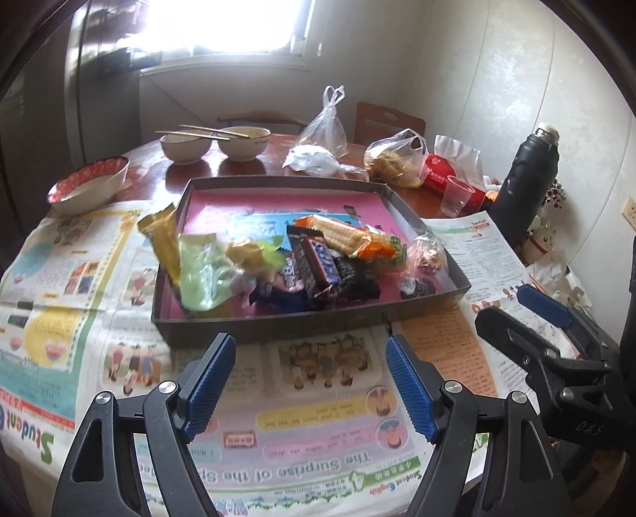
Q: Is the spot at (305, 68) nearer the camera than the spot at (387, 414), or is it the reverse?
[a] the spot at (305, 68)
[b] the spot at (387, 414)
A: b
Q: distance camera the spot at (487, 146)
[a] 75.9 cm
[b] 293.3 cm
[c] 149.2 cm
A: a
Q: which is nearer, the spot at (395, 166) or the spot at (340, 325)
[a] the spot at (395, 166)
[b] the spot at (340, 325)
A: b
Q: For my depth test, please say which of the spot at (241, 358) and the spot at (224, 408) is the farther object.
[a] the spot at (241, 358)
[b] the spot at (224, 408)
A: a
